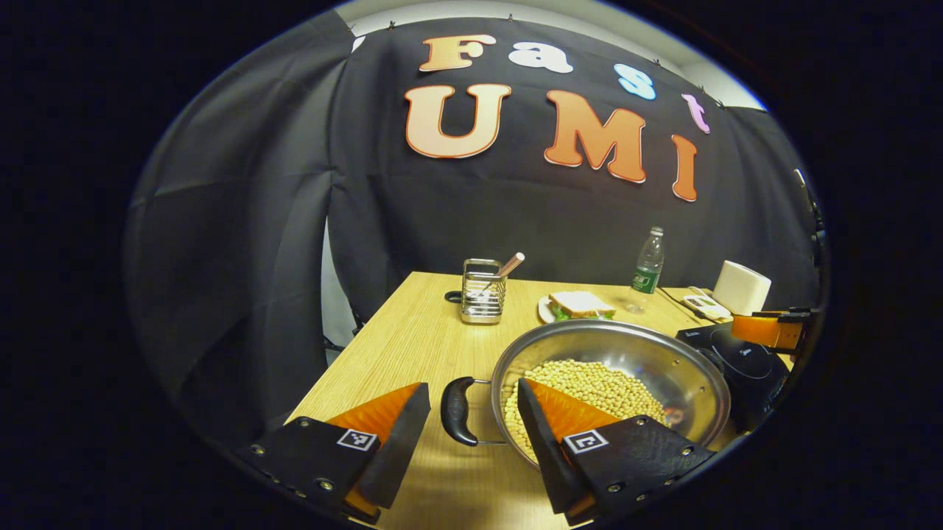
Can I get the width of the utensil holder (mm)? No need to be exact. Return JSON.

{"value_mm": 71}

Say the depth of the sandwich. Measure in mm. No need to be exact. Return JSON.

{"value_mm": 409}

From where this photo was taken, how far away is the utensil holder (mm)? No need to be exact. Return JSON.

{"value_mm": 384}

